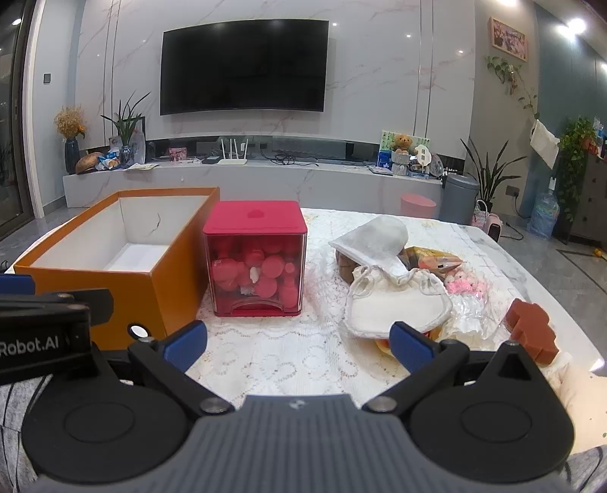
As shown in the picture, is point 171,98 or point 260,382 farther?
point 171,98

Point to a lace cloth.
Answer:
(273, 353)

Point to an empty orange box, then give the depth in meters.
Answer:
(167, 288), 0.255 meters

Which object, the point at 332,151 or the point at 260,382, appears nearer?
the point at 260,382

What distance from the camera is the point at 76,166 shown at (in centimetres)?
175.3

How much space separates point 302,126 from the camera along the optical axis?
1.846 m

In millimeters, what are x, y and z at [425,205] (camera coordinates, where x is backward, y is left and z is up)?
(-1459, -696, 279)

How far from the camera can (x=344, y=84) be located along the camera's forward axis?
1686mm

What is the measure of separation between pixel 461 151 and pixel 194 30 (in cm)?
215.7

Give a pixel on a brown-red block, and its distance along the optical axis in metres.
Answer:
[531, 334], 0.282 metres

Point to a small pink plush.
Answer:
(465,284)

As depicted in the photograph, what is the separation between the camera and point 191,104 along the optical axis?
168.4 cm

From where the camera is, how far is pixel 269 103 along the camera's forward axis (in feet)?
5.531

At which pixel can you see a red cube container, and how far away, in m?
[256, 258], 0.326 m

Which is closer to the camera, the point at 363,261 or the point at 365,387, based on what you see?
the point at 365,387

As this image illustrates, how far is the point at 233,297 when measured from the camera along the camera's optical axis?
13.50 inches

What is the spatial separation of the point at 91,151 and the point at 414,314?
2761mm

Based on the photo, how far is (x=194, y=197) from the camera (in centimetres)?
46.4

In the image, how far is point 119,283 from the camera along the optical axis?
0.711 feet

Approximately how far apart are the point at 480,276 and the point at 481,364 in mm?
412

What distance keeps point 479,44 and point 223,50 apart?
1923mm

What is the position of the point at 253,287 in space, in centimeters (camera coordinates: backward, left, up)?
(-34.1, 5.6, -3.9)

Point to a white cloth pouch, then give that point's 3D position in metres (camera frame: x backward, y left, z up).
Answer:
(374, 237), at (-0.439, -0.116, 0.028)
